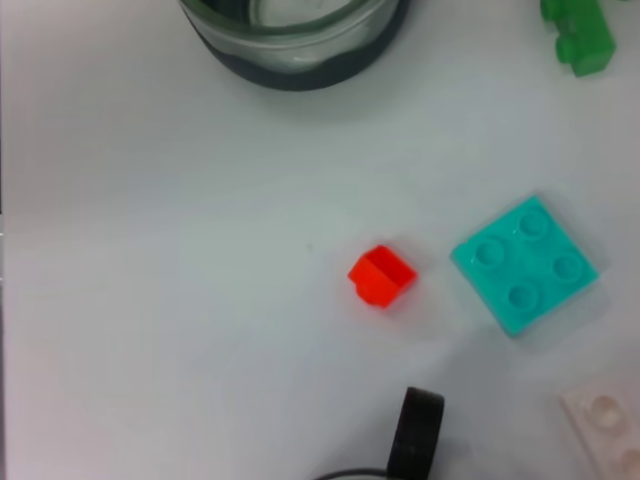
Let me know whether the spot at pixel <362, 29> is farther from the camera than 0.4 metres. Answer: No
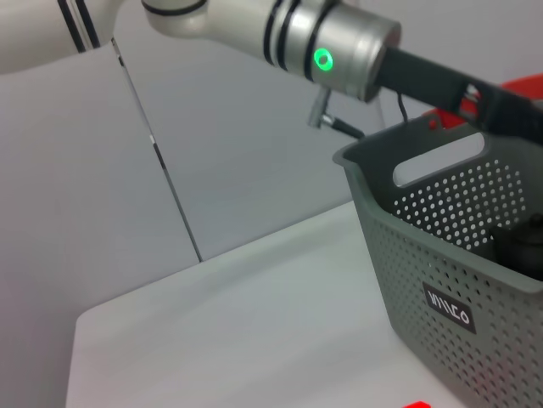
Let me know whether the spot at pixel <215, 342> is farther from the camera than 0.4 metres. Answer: Yes
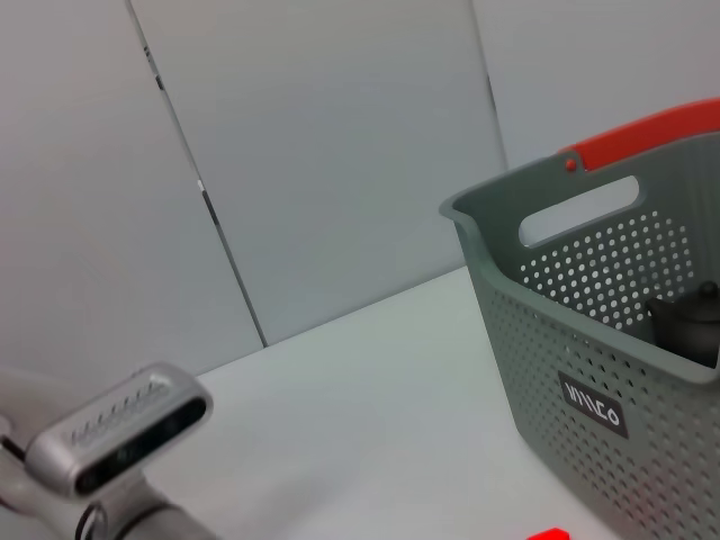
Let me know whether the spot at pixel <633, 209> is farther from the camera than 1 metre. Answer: No
